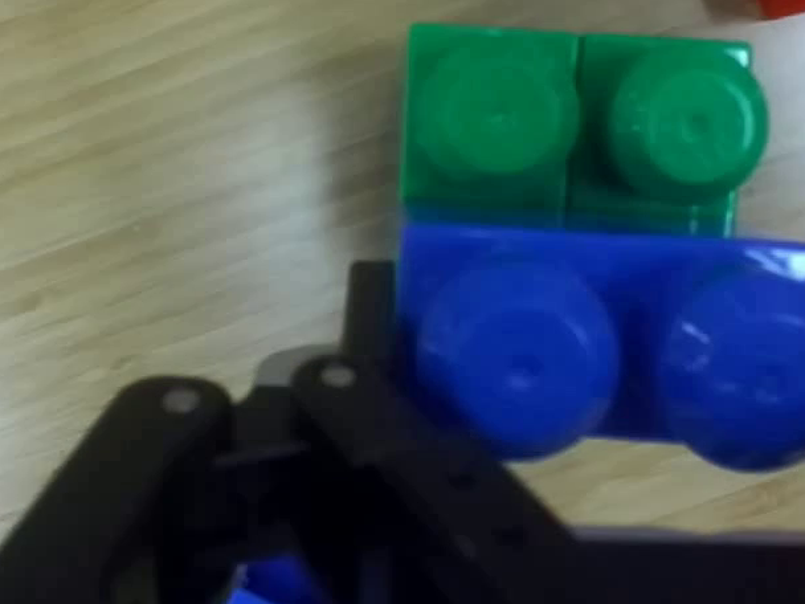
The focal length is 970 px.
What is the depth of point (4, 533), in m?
0.278
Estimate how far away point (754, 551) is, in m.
0.095
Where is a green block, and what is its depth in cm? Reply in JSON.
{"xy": [495, 117], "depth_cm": 16.4}
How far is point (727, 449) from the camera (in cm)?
13.6
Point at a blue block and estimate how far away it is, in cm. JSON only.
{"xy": [514, 362], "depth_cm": 13.1}
